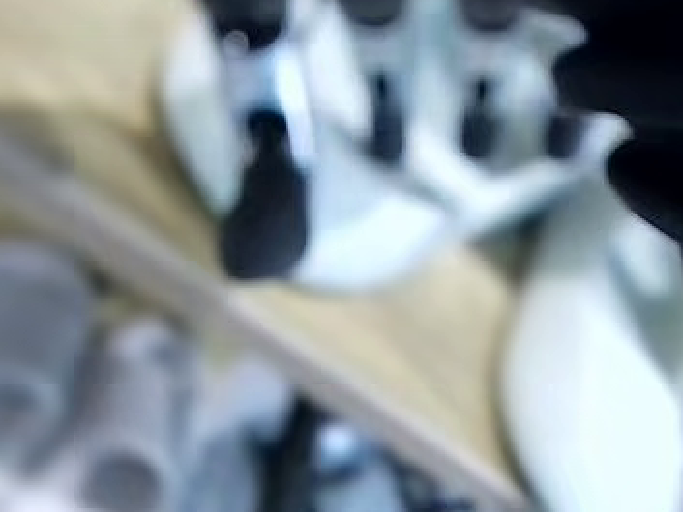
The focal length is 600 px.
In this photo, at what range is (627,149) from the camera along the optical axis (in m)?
0.08

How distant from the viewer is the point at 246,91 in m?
0.12

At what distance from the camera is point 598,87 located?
0.07m

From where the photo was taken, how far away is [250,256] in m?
0.16

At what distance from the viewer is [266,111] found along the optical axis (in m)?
0.14

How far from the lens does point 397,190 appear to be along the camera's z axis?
227 mm

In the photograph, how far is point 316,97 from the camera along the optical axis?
0.619ft

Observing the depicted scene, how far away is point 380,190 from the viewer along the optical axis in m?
0.21

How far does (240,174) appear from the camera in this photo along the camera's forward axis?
0.526 ft
